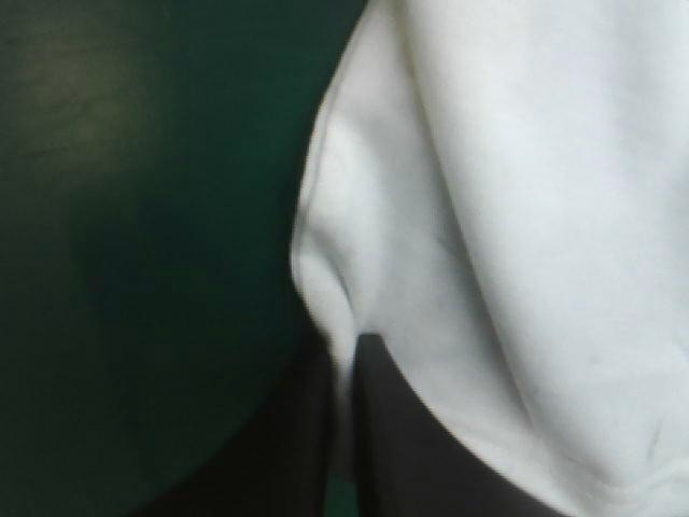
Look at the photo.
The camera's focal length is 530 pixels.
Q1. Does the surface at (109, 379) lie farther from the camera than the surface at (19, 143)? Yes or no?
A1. yes

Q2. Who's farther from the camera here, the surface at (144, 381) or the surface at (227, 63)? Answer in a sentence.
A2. Of the two, the surface at (144, 381) and the surface at (227, 63), the farther is the surface at (144, 381).

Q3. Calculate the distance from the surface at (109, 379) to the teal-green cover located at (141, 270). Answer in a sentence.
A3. The surface at (109, 379) and the teal-green cover located at (141, 270) sit about 1.2 in from each other.

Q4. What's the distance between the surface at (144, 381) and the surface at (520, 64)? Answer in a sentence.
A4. Taking depth into account, the surface at (144, 381) and the surface at (520, 64) are 4.1 in apart.

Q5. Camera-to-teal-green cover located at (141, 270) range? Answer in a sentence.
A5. From where the picture was taken, the teal-green cover located at (141, 270) is about 4.4 in away.

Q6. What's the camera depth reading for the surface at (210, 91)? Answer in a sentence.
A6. The surface at (210, 91) is at a depth of 3.8 in.

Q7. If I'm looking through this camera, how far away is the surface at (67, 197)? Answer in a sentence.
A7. In camera coordinates, the surface at (67, 197) has a depth of 4.1 in.

